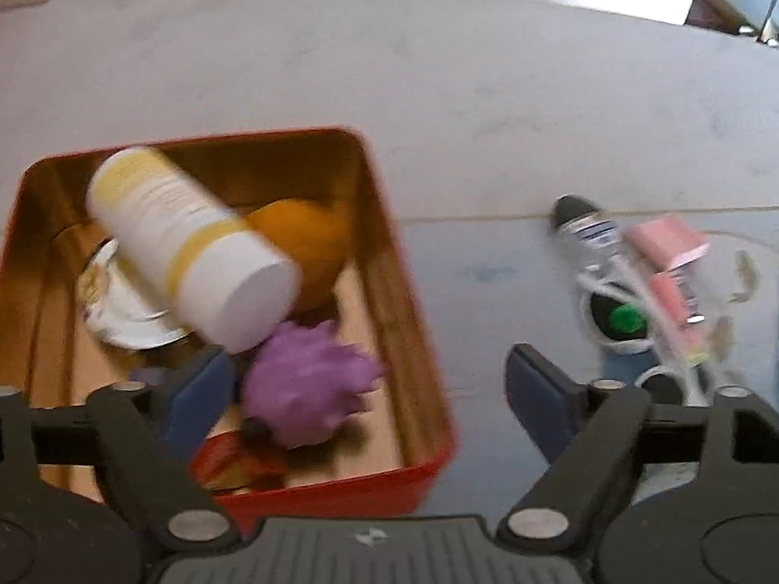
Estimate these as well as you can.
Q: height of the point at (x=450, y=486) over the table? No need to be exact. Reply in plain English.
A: It's 0 mm up.
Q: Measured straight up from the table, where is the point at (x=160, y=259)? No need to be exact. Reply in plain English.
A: Its height is 74 mm.
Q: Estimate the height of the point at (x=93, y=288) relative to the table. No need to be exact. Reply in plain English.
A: It's 32 mm up.
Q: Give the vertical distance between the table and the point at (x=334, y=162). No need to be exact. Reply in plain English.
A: Its height is 41 mm.
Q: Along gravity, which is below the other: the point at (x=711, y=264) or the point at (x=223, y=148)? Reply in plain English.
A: It's the point at (x=711, y=264).
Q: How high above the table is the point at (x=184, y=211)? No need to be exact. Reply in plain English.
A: Its height is 82 mm.
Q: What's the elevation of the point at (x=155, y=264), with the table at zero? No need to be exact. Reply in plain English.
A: It's 71 mm up.
